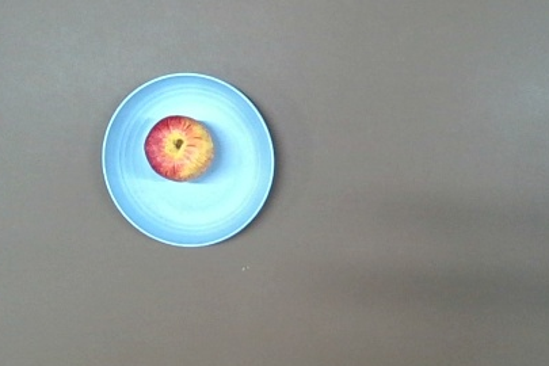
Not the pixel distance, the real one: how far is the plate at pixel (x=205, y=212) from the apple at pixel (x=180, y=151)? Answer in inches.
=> Roughly 3.6 in.
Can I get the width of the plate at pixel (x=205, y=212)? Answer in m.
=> Around 0.198 m across.
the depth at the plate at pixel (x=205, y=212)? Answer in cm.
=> The plate at pixel (x=205, y=212) sits about 62.2 cm away.
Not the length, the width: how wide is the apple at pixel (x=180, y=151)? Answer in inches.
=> That'd be about 2.8 in.
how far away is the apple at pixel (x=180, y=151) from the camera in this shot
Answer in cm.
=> The depth is 56.1 cm.
